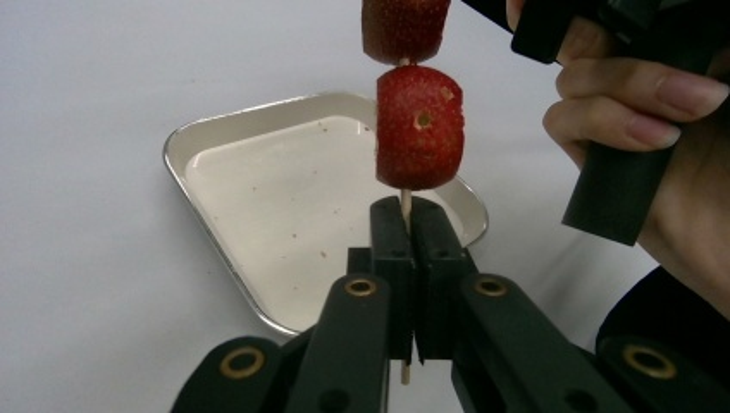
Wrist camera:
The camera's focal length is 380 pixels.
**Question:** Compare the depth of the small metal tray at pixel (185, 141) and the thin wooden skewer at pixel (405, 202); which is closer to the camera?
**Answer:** The thin wooden skewer

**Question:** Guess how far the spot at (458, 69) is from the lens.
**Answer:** 40 centimeters

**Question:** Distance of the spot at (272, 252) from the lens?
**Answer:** 19 centimeters

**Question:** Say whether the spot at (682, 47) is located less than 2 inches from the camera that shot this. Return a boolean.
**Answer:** False

